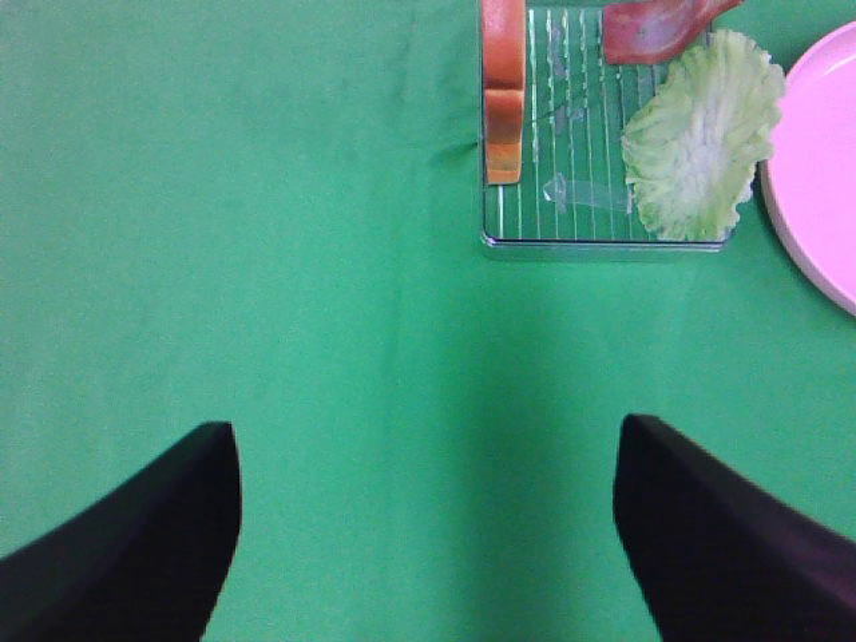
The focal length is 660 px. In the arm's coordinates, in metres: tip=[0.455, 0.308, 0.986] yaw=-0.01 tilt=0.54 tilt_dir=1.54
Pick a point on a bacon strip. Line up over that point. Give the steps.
Bacon strip: at (656, 30)
Going straight down, the gripper lands at: (410, 427)
Error right in the image ≈ 0.153 m
Error up in the image ≈ 0.253 m
Image right, in the arm's axes = (cos(yaw), sin(yaw)) = (cos(-0.01), sin(-0.01)) = (1.000, -0.010)
Image up, in the arm's axes = (-sin(yaw), cos(yaw)) = (0.010, 1.000)
Move = error right × image right + error up × image up = 0.153 × (1.000, -0.010) + 0.253 × (0.010, 1.000) = (0.156, 0.251) m
Target = tip + move = (0.455, 0.308) + (0.156, 0.251) = (0.611, 0.559) m
Distance to move = √(0.156² + 0.251²) = 0.296 m
Already lined up (within 0.02 m)? 0.296 ≥ 0.02, so no
